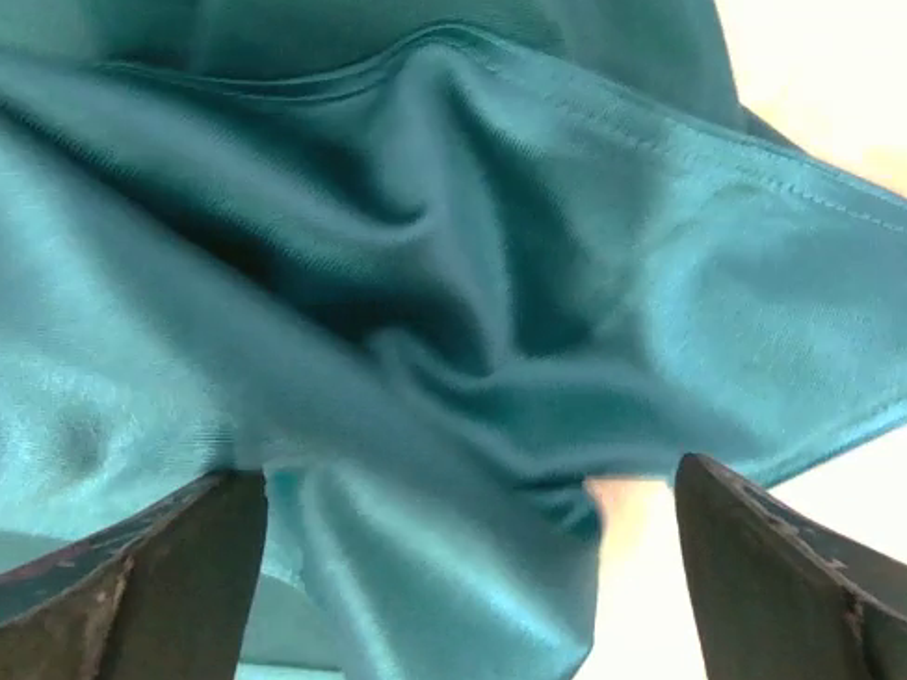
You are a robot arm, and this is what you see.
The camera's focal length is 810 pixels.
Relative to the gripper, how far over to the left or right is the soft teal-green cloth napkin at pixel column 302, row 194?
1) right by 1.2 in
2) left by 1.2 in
2)
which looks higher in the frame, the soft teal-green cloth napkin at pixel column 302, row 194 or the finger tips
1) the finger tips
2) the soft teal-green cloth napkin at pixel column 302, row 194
2)
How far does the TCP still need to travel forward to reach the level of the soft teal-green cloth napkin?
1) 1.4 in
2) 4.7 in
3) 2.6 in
1)
